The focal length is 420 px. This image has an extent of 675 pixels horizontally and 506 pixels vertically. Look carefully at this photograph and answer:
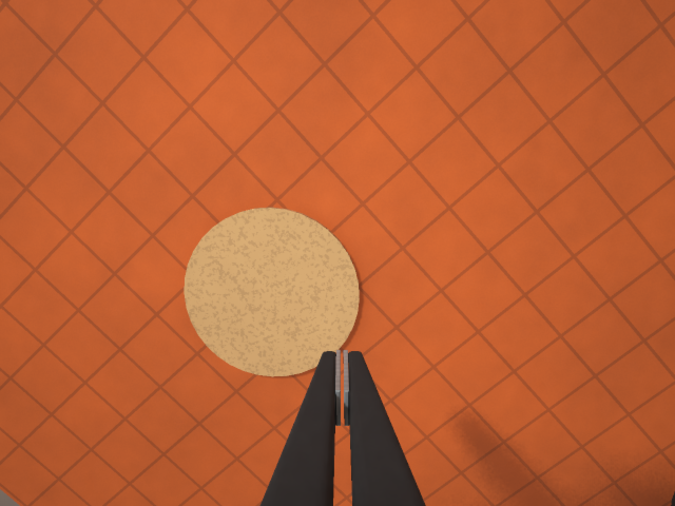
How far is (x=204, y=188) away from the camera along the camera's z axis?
0.24 meters

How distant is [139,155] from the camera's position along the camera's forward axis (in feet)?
0.78

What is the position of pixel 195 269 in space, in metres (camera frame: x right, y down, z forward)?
(-0.083, 0.010, 0.247)

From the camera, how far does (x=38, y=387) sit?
0.893ft

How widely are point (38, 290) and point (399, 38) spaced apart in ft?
0.85

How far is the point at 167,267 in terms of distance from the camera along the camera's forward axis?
0.826ft

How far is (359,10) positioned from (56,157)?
188 mm

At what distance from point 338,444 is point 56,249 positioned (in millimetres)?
212

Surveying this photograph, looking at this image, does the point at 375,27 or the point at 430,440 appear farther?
the point at 430,440

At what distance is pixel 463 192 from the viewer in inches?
9.30

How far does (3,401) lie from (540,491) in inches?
14.02

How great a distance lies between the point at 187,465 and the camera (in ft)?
0.92

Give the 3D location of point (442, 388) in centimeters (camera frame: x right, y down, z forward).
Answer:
(6.5, 8.4, 26.2)

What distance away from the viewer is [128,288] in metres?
0.26

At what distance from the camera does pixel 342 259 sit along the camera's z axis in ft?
0.80
